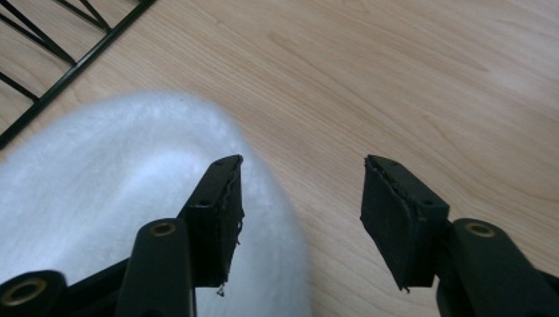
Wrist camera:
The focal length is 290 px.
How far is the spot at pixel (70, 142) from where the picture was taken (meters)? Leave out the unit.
0.164
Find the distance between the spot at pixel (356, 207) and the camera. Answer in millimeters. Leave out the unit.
166
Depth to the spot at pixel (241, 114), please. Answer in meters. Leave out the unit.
0.179
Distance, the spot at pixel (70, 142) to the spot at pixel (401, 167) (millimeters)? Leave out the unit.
174
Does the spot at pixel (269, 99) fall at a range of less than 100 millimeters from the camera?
No
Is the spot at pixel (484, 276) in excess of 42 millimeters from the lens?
Yes
